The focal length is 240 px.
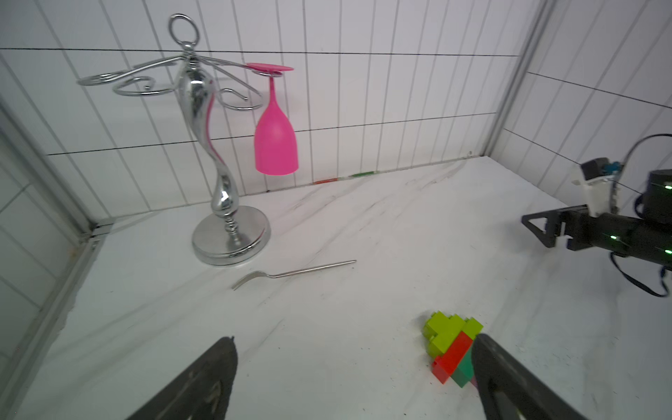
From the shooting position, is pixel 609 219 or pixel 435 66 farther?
pixel 435 66

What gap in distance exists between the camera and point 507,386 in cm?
7.0

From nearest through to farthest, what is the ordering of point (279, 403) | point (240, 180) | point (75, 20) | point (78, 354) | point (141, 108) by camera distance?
point (279, 403) → point (78, 354) → point (75, 20) → point (141, 108) → point (240, 180)

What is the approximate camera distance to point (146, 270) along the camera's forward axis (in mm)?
404

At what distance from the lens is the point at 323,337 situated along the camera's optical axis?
0.35 m

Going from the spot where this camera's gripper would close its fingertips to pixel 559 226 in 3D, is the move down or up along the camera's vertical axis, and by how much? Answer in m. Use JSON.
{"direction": "up", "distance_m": 0.025}

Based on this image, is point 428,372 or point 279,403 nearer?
point 279,403

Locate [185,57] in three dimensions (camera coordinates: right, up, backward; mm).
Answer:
(-212, 188, -307)

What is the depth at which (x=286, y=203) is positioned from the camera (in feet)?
1.85

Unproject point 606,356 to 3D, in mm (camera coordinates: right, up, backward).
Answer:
(397, -210, -361)

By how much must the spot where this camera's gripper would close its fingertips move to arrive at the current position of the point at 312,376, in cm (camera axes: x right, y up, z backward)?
(-4.7, -15.4, -21.6)

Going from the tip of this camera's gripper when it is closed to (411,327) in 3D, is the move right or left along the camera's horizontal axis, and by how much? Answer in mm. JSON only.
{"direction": "right", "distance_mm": 100}

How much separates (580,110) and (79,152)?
1.16 metres

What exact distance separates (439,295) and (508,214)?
1.102ft

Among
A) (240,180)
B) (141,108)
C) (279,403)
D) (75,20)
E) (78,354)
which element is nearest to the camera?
(279,403)

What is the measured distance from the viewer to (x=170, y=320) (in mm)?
348

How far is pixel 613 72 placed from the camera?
0.56 m

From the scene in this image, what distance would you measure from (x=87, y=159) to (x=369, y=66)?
0.62 metres

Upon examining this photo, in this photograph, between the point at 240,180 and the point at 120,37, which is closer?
the point at 120,37

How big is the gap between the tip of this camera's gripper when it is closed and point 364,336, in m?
0.29

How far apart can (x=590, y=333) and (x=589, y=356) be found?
0.04 meters

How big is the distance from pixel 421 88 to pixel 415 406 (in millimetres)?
676

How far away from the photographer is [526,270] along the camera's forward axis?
47.2 centimetres

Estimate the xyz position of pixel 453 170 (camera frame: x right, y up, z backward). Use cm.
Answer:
(33.5, 12.1, -74.7)

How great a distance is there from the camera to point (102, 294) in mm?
369

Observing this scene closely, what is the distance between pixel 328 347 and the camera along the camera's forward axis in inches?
13.36

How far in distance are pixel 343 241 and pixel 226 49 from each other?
42.0 centimetres
